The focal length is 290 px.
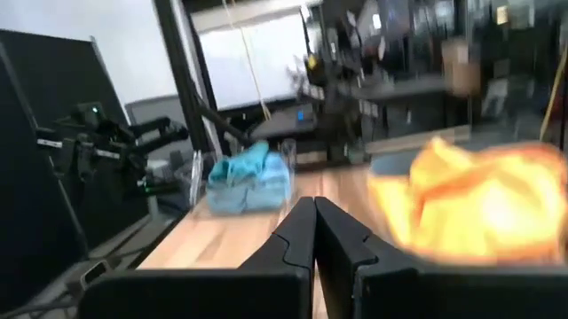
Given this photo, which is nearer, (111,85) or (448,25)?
(448,25)

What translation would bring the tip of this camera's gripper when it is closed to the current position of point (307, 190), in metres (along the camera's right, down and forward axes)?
(0.031, 0.053, 0.559)

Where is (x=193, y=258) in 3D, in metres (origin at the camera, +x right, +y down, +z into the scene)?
(-0.160, 0.164, 0.478)

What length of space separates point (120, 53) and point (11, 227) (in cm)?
189.4

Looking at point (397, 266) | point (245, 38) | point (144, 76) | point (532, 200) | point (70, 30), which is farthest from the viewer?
point (245, 38)

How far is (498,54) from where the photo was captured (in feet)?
7.01

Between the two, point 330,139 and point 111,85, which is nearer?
point 330,139

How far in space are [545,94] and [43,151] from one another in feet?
9.94

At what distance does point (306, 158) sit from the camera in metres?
0.90

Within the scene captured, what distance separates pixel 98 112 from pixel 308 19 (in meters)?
3.29

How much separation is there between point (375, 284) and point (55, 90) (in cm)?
297.4

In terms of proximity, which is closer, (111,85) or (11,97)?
(11,97)

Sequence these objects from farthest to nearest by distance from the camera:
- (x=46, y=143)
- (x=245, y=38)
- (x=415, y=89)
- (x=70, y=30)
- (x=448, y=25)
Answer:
(x=245, y=38) > (x=70, y=30) > (x=448, y=25) > (x=415, y=89) > (x=46, y=143)

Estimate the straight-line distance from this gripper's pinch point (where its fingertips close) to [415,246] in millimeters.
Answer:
229

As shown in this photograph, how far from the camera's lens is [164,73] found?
3.12 meters

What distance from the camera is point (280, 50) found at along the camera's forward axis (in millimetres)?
3539

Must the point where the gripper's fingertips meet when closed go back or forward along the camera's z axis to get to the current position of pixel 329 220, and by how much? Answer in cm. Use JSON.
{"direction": "back", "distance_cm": 2.5}

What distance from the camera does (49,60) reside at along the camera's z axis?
2.27m

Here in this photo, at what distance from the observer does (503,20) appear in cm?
213.3

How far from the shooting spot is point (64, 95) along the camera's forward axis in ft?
7.69

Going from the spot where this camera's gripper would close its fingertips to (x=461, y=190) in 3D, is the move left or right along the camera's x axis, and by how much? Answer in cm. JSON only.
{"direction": "right", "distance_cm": 17.8}

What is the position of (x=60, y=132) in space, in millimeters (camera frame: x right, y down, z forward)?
(-545, -66, 677)

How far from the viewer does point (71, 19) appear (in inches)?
104.53

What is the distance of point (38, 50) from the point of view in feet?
7.22

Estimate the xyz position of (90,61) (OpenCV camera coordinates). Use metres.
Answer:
(-1.873, -0.929, 2.680)

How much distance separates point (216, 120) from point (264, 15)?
3.29m

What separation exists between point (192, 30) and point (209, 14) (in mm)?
290
